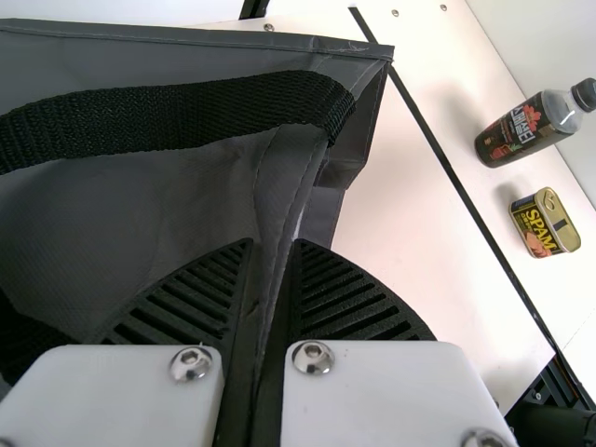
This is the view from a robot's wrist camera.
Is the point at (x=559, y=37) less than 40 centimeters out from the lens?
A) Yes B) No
B
